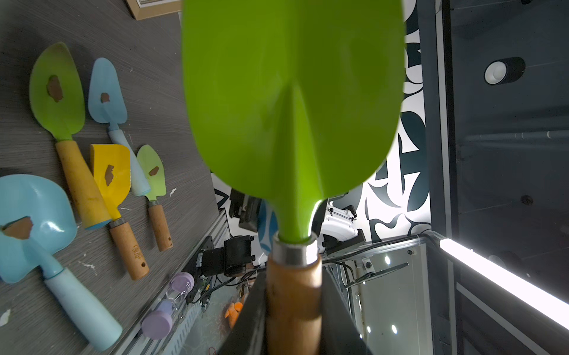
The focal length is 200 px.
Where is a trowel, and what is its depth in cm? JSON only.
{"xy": [109, 156], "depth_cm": 28.7}
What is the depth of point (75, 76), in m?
0.255
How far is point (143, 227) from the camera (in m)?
0.354
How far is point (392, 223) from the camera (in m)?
0.924
